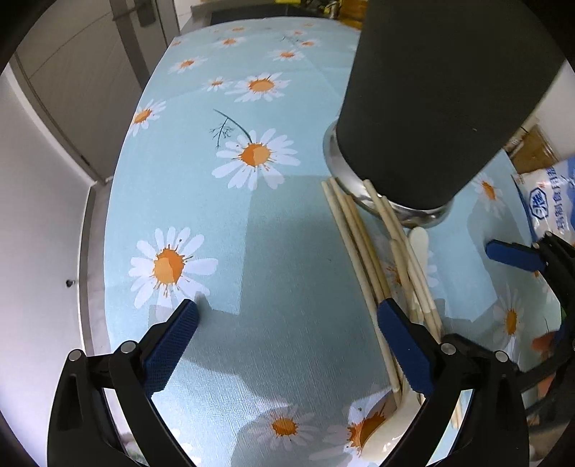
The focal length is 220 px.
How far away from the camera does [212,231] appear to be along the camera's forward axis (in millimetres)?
130

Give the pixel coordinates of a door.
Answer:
(90, 54)

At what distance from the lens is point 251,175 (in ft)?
0.476

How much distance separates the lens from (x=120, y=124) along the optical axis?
846 mm

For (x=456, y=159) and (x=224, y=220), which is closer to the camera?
(x=456, y=159)

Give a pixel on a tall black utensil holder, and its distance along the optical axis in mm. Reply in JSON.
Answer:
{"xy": [442, 101], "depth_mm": 60}

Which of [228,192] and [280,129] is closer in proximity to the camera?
[228,192]

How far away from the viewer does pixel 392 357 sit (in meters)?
0.103

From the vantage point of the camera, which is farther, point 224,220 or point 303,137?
point 303,137

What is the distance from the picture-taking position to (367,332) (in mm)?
111

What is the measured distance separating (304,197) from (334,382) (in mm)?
113

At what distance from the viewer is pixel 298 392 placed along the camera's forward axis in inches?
3.87

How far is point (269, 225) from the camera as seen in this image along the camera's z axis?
132 millimetres

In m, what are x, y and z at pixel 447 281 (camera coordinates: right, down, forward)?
(0.109, 0.028, 0.122)

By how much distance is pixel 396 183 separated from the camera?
0.380 ft

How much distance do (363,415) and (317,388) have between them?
0.035 metres

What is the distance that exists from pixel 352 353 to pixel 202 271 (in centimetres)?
9.6

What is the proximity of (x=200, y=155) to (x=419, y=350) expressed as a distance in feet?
0.590

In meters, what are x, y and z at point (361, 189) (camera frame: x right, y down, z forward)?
(0.047, -0.033, 0.137)
